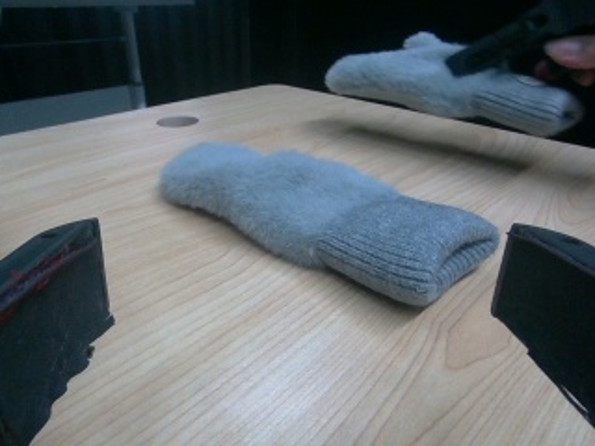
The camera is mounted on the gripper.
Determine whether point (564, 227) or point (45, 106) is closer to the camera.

point (564, 227)

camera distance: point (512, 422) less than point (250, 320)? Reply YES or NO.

YES

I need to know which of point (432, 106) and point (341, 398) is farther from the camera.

point (432, 106)

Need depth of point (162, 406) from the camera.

~5.7 in

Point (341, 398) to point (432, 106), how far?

~11.4 in

